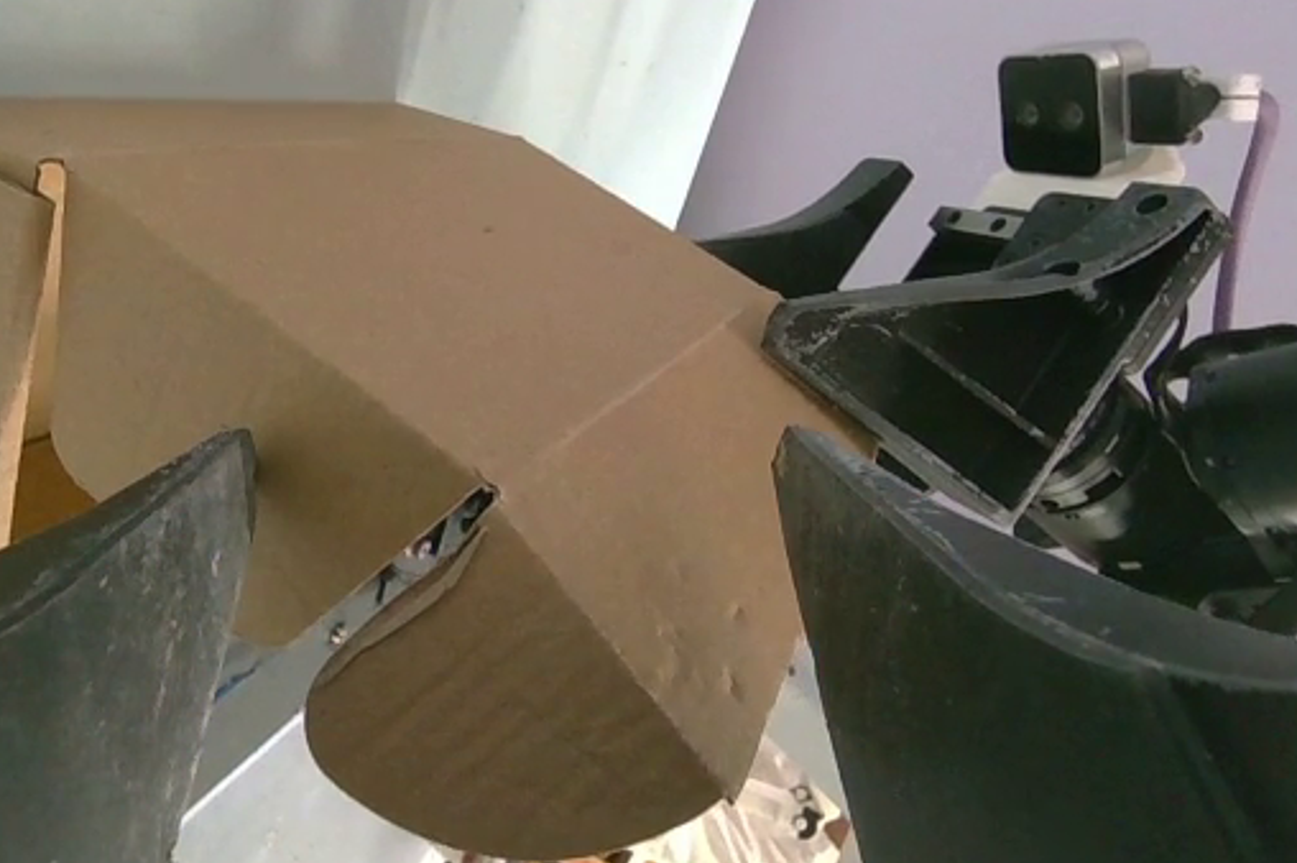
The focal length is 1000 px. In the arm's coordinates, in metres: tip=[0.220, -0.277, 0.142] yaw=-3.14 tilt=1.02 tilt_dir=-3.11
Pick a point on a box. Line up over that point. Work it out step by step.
Box: at (386, 315)
Going straight down, the gripper lands at: (503, 431)
Error right in the picture ≈ 0.005 m (measured parallel to the ground, though from here the point appears left of the landing spot)
Error up in the picture ≈ 0.006 m
Picture right, in the arm's axes = (cos(yaw), sin(yaw)) = (cos(-3.14), sin(-3.14)) = (-1.000, -0.002)
Picture up, in the arm's axes = (-sin(yaw), cos(yaw)) = (0.002, -1.000)
Move = error right · picture right + error up · picture up = 0.005 · (-1.000, -0.002) + 0.006 · (0.002, -1.000) = (-0.005, -0.006) m
Goal = tip + move = (0.220, -0.277) + (-0.005, -0.006) = (0.215, -0.283) m
Length of the move = √((-0.005)² + (-0.006)²) = 0.008 m
Lined up already (within 0.02 m)? 0.008 < 0.02, so yes
